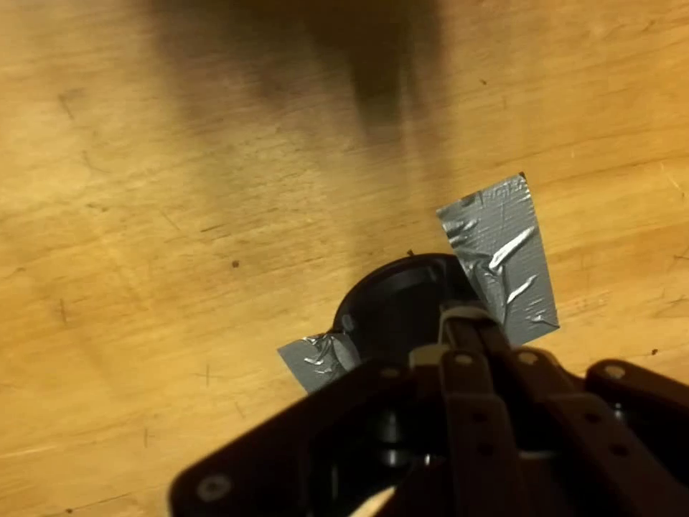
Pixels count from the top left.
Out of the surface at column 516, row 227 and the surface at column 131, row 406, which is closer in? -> surface at column 516, row 227
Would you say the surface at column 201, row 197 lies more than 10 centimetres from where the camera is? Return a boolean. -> true
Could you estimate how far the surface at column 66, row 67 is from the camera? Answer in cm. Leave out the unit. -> 20.7
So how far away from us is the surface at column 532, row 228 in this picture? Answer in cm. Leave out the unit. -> 28.5
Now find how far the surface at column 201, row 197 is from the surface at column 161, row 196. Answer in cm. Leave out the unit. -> 1.8
